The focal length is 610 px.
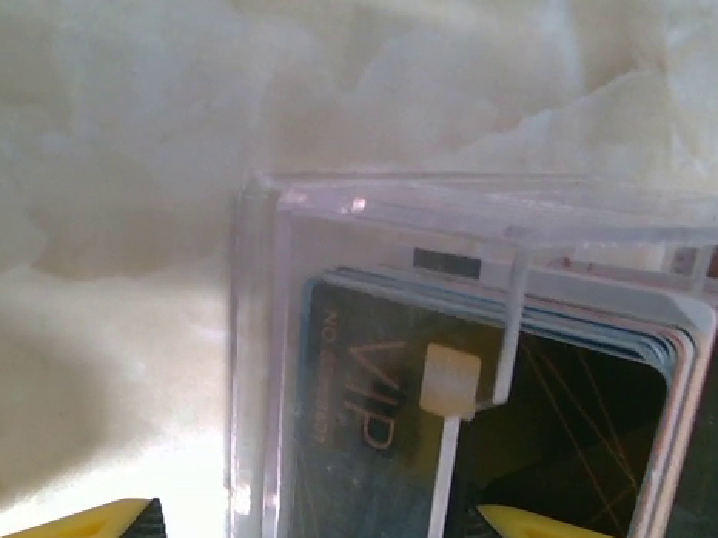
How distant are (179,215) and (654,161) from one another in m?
0.132

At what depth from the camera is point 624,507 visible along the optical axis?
81 millimetres

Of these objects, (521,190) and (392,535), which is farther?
(521,190)

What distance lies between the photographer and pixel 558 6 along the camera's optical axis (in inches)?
5.31

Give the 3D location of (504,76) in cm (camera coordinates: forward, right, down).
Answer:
(13.0, 3.0, -4.0)

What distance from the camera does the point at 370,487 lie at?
0.097 metres

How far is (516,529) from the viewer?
7.9 cm

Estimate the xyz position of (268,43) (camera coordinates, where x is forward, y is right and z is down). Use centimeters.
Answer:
(9.9, -1.5, -3.6)

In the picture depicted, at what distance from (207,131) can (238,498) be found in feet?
0.230

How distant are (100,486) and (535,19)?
0.124 meters

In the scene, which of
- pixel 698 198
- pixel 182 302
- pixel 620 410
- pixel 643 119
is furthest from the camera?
pixel 698 198

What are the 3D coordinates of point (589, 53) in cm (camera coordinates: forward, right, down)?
(14.4, 5.2, -4.8)

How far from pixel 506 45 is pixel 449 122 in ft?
0.067

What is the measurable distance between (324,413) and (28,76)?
0.068 metres

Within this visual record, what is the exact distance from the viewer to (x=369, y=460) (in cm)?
9.7

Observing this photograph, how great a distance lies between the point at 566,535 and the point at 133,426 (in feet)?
0.227

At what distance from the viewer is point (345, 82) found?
10.9 centimetres

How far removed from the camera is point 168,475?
10.6 cm

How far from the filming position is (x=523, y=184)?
14.2 cm

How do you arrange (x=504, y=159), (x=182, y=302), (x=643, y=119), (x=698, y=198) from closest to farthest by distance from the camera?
(x=182, y=302) → (x=504, y=159) → (x=643, y=119) → (x=698, y=198)

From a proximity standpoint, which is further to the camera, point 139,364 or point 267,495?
point 267,495

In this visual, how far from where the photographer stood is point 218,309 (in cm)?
10.4
